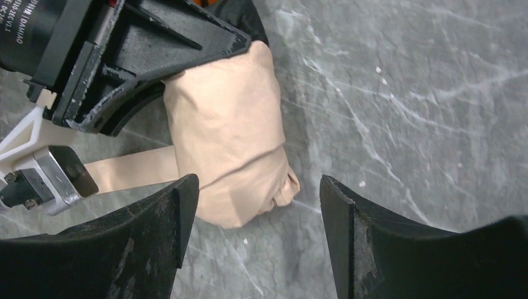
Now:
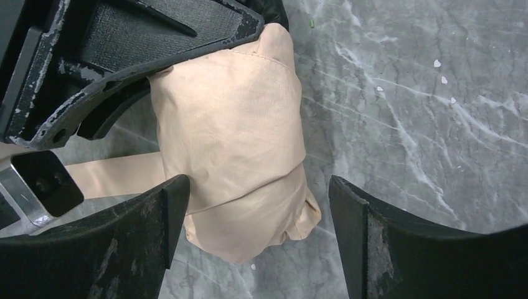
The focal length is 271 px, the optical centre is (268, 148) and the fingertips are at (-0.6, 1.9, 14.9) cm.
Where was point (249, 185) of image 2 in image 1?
[245, 158]
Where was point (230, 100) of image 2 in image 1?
[229, 94]
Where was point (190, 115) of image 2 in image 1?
[199, 106]
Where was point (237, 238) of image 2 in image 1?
[234, 205]
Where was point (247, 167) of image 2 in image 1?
[243, 144]
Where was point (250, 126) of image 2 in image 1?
[245, 113]
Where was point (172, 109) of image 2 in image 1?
[184, 102]
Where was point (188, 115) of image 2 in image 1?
[197, 106]
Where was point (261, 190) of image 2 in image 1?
[255, 163]
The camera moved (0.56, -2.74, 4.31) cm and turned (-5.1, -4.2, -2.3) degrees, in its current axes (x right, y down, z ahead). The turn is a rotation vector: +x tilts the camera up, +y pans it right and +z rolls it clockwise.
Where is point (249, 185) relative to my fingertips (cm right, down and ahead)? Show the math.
Same point in image 1: (245, 158)
Lens distortion: small
Corrected for the turn = (245, 158) rotated by (5.1, 4.2, 2.3) degrees = (265, 133)
Shift in y = 133 - 185 = -52 px
Pixels from centre = 133 - 148 = -15 px
Depth = (focal length * move down - pixels from centre * move ahead) / shift = (271 * (-2.74) - (-15) * 4.31) / (-52) = (-742.54 - (-64.65)) / (-52) = -677.89 / (-52) = 13.0 cm
Right of the camera = (x - centre x) * depth / focal length = (249 - 268) * 13.0 / 271 = -0.9 cm
Down from the camera = (y - centre y) * depth / focal length = (185 - 148) * 13.0 / 271 = 1.8 cm
Offset = (right, down, depth) - fingertips = (-0.9, 1.8, 13.0) - (-0.6, 1.9, 14.9) = (-0.3, -0.1, -1.9) cm
Between the fingers? maybe
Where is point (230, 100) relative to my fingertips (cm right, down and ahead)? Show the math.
Same point in image 1: (229, 94)
Lens distortion: small
Corrected for the turn = (229, 94) rotated by (5.1, 4.2, 2.3) degrees = (251, 68)
Shift in y = 68 - 100 = -32 px
Pixels from centre = 68 - 148 = -80 px
Depth = (focal length * move down - pixels from centre * move ahead) / shift = (271 * (-2.74) - (-80) * 4.31) / (-32) = (-742.54 - (-344.8)) / (-32) = -397.74 / (-32) = 12.4 cm
Right of the camera = (x - centre x) * depth / focal length = (230 - 268) * 12.4 / 271 = -1.7 cm
Down from the camera = (y - centre y) * depth / focal length = (100 - 148) * 12.4 / 271 = -2.2 cm
Offset = (right, down, depth) - fingertips = (-1.7, -2.2, 12.4) - (-0.6, 1.9, 14.9) = (-1.1, -4.1, -2.5) cm
Between the fingers? no
